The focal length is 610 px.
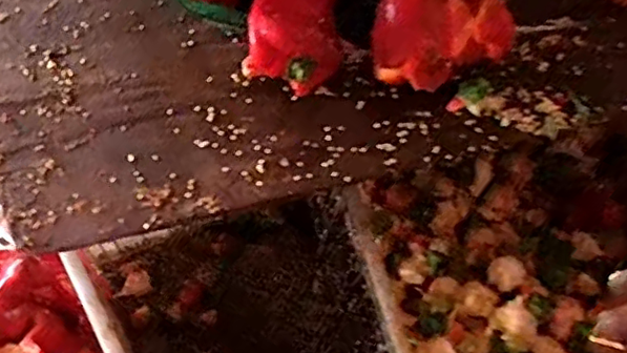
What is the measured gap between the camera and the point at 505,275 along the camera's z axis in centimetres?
67.2

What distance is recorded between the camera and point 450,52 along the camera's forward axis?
0.607 metres

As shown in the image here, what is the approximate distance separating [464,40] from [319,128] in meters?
0.149

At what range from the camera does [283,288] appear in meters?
0.905

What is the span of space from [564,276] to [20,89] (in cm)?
62.7

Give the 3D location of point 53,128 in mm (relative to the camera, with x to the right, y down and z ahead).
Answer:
(-248, -47, 559)

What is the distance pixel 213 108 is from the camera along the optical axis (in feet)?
1.947

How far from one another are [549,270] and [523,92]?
8.74 inches

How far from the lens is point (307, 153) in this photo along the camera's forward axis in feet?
1.931

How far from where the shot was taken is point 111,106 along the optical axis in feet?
1.904

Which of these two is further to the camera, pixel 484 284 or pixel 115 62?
pixel 484 284

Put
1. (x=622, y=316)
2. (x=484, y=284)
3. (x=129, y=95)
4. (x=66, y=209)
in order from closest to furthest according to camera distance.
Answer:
(x=622, y=316)
(x=66, y=209)
(x=129, y=95)
(x=484, y=284)

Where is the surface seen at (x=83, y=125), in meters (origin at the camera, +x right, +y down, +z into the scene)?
(-0.220, -0.050, 0.566)

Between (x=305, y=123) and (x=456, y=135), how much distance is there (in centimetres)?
14.5

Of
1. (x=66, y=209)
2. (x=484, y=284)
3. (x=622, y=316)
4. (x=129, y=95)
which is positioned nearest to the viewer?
(x=622, y=316)

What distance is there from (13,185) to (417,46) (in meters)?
0.400

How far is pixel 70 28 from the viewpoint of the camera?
0.613m

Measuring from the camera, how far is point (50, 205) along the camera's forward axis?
0.527 m

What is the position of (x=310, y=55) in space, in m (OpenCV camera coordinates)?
(-0.005, -0.112, 0.588)

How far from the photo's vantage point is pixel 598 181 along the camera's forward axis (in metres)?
0.767

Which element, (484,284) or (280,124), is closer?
(280,124)

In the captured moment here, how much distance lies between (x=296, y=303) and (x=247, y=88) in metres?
0.400
